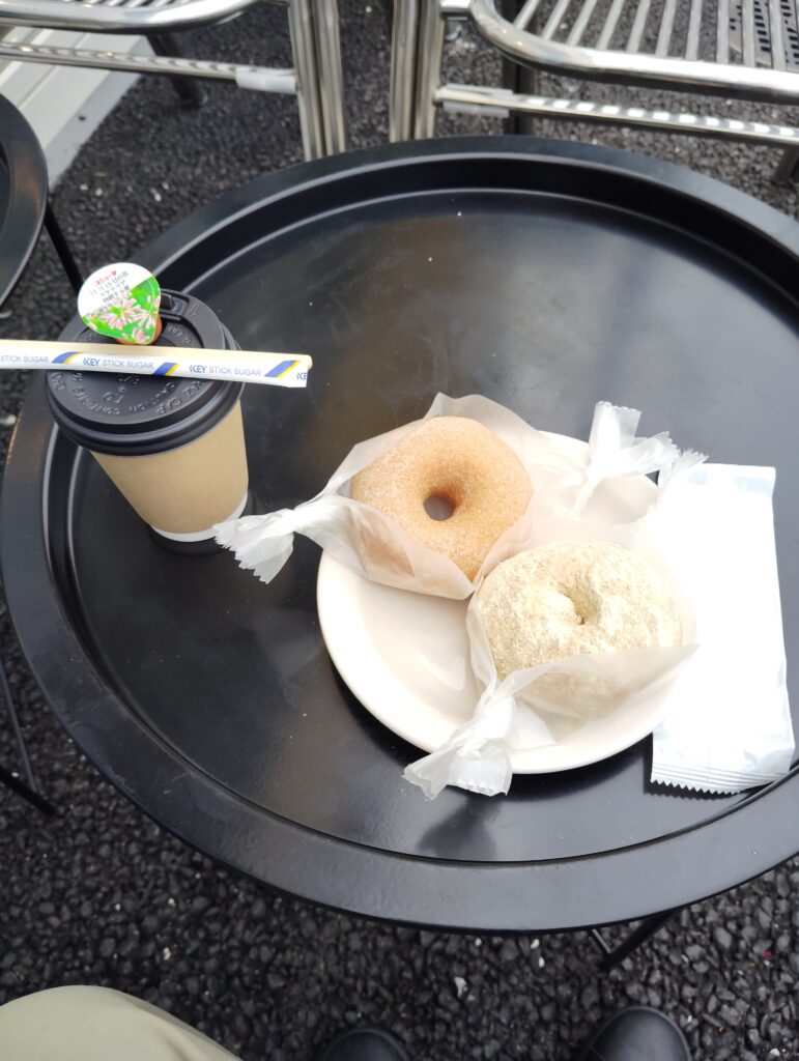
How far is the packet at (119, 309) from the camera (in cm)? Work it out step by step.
Endpoints: (77, 304), (161, 304)
Actual size ≈ 3.5 cm
Size in the image = 161 − 77 = 84 px
Focal length ≈ 860 px
Depth = focal length × actual size / size in the image = 860 × 3.5 / 84 = 35.8 cm
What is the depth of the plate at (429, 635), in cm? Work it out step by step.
Endpoints: (340, 677), (687, 598)
Actual size ≈ 16.2 cm
Size in the image = √((687 − 340)² + (677 − 598)²) = 356 px
Depth = focal length × actual size / size in the image = 860 × 16.2 / 356 = 39.1 cm
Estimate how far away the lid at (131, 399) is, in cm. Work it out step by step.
Endpoints: (71, 439), (228, 329)
Actual size ≈ 8.2 cm
Size in the image = √((228 − 71)² + (439 − 329)²) = 192 px
Depth = focal length × actual size / size in the image = 860 × 8.2 / 192 = 36.7 cm
